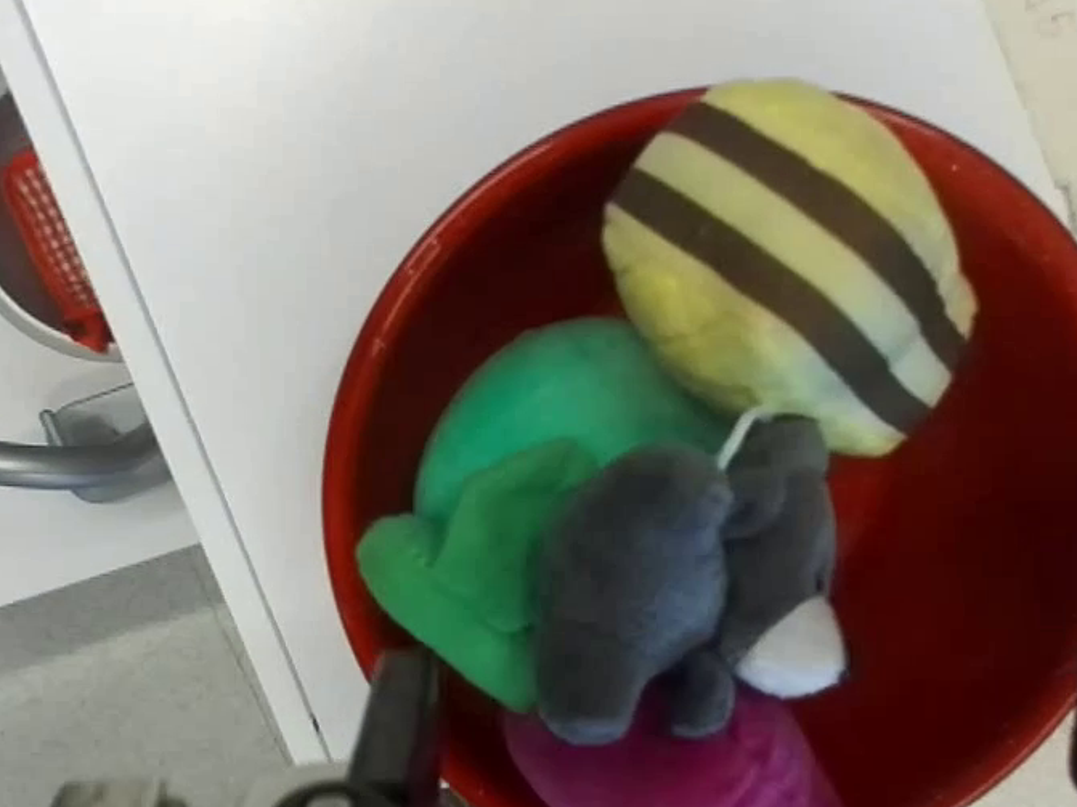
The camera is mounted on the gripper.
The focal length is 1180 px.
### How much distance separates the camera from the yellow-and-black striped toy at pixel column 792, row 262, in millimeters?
172 millimeters or so.

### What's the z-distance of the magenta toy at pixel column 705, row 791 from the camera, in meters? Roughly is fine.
That's 0.22 meters.

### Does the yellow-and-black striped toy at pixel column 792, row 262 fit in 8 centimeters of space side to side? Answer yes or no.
yes

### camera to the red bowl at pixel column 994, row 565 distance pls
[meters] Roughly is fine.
Close to 0.25 meters.

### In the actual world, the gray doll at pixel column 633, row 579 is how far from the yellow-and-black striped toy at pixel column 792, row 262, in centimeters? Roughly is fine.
Estimated: 5 centimeters.

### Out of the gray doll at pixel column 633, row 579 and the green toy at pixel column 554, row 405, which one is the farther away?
It would be the green toy.

